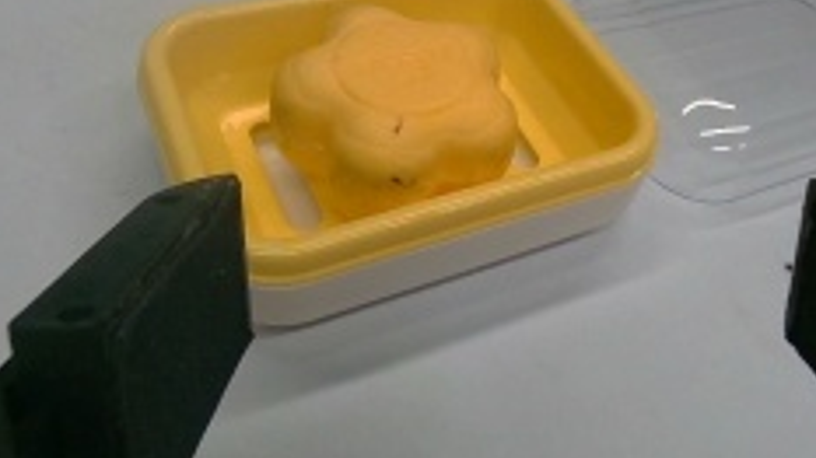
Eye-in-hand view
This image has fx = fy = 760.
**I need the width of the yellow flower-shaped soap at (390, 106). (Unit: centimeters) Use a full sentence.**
For the yellow flower-shaped soap at (390, 106), the width is 6.0 cm.

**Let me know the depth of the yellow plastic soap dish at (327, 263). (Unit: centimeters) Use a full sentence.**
Seen from the camera, the yellow plastic soap dish at (327, 263) lies at a depth of 17.2 cm.

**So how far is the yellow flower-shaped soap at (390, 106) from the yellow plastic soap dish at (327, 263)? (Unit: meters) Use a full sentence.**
The Euclidean distance from the yellow flower-shaped soap at (390, 106) to the yellow plastic soap dish at (327, 263) measures 0.042 m.

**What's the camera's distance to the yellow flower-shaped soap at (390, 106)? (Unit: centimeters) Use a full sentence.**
In this image, the depth of the yellow flower-shaped soap at (390, 106) is roughly 18.7 cm.

